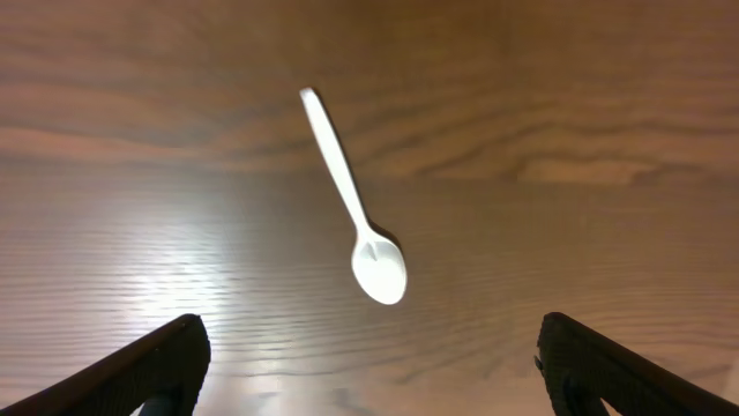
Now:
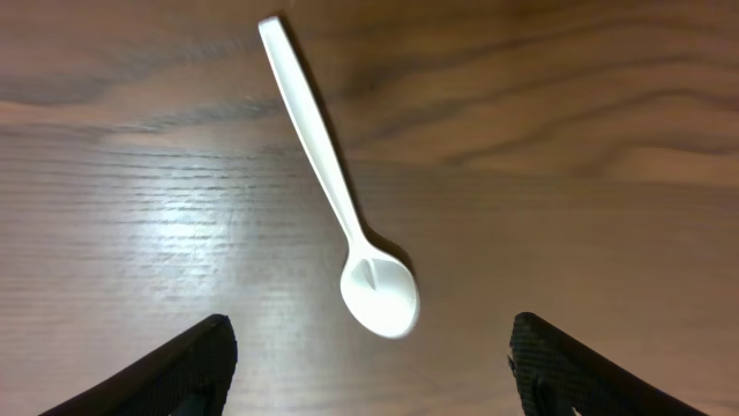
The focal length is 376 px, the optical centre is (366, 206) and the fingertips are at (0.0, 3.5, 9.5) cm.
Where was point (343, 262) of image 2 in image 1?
[353, 245]
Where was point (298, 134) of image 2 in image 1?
[326, 162]
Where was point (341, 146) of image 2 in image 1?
[351, 165]
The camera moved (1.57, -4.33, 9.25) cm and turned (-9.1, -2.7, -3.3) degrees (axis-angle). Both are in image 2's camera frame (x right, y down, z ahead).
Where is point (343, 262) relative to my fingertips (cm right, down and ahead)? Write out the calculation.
Match in image 1: (353, 245)
Lens distortion: small
Corrected for the turn = (353, 245) rotated by (9.1, 2.7, 3.3) degrees = (370, 185)
Shift in y = 185 - 262 = -77 px
Pixels from centre = 185 - 206 = -21 px
Depth = (focal length * move down - pixels from centre * move ahead) / shift = (376 * (-4.33) - (-21) * 9.25) / (-77) = (-1628.08 - (-194.25)) / (-77) = -1433.83 / (-77) = 18.6 cm
Right of the camera = (x - centre x) * depth / focal length = (343 - 366) * 18.6 / 376 = -1.1 cm
Down from the camera = (y - centre y) * depth / focal length = (262 - 206) * 18.6 / 376 = 2.8 cm
Offset = (right, down, depth) - fingertips = (-1.1, 2.8, 18.6) - (0.0, 3.5, 9.5) = (-1.1, -0.7, 9.1) cm
If I closed now, would that point be between the fingertips? no
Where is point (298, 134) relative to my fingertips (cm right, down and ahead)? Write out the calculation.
Match in image 1: (326, 162)
Lens distortion: small
Corrected for the turn = (326, 162) rotated by (9.1, 2.7, 3.3) degrees = (347, 98)
Shift in x = 347 - 298 = 49 px
Pixels from centre = 347 - 366 = -19 px
Depth = (focal length * move right - pixels from centre * move ahead) / shift = (376 * 1.57 - (-19) * 9.25) / 49 = (590.32 - (-175.75)) / 49 = 766.07 / 49 = 15.6 cm
Right of the camera = (x - centre x) * depth / focal length = (298 - 366) * 15.6 / 376 = -2.8 cm
Down from the camera = (y - centre y) * depth / focal length = (134 - 206) * 15.6 / 376 = -3.0 cm
Offset = (right, down, depth) - fingertips = (-2.8, -3.0, 15.6) - (0.0, 3.5, 9.5) = (-2.8, -6.5, 6.1) cm
If I closed now, would that point be between the fingertips? no
